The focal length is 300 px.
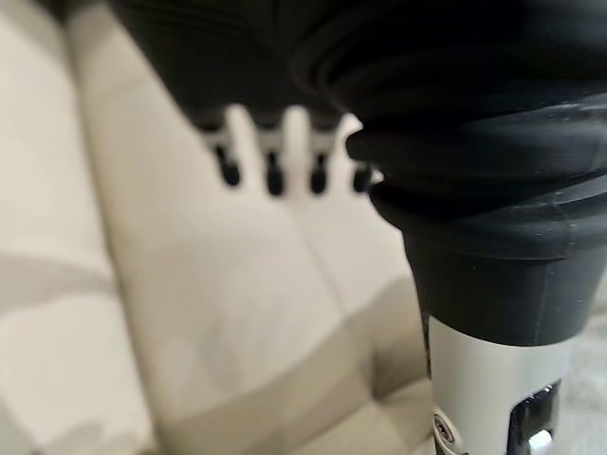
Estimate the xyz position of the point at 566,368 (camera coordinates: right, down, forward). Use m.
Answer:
(0.075, 0.036, 0.087)

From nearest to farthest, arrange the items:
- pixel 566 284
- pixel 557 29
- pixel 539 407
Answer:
pixel 557 29, pixel 566 284, pixel 539 407

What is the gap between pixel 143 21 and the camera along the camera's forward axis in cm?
6.8

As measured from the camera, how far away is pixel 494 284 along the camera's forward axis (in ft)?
0.237

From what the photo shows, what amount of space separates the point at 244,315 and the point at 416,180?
36.1 centimetres

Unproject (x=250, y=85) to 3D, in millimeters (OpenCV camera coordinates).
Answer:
(-17, -46, 86)

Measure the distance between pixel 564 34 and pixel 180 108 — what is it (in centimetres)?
9.8

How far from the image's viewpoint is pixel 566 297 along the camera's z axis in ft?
0.232

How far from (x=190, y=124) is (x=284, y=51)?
55 millimetres

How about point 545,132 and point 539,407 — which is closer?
point 545,132

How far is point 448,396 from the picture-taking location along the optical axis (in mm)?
101

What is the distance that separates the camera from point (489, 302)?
0.075m

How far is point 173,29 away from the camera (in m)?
0.069

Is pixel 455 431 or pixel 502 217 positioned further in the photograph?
pixel 455 431

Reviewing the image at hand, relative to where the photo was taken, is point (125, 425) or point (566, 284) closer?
point (566, 284)

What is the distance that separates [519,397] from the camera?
0.087 meters

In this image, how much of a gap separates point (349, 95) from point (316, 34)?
0.014 meters

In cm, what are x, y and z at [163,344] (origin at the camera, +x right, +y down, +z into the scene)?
(-19.3, 13.2, 39.2)

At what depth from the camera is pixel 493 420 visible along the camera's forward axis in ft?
0.334

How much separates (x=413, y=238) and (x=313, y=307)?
331mm

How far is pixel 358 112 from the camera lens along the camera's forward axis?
0.072 m

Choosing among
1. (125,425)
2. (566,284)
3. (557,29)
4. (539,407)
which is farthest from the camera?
(125,425)
